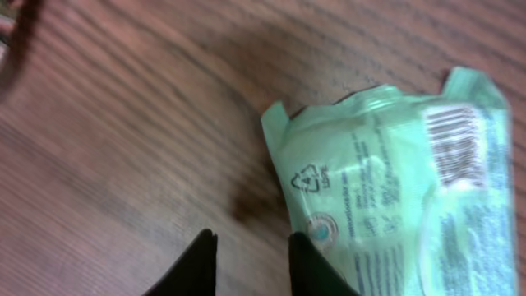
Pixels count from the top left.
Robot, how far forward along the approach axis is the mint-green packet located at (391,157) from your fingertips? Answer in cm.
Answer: Approx. 0.9 cm.
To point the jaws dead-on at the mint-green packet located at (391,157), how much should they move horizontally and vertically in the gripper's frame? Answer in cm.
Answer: The gripper should go 4.5 cm to the right and 3.0 cm up.
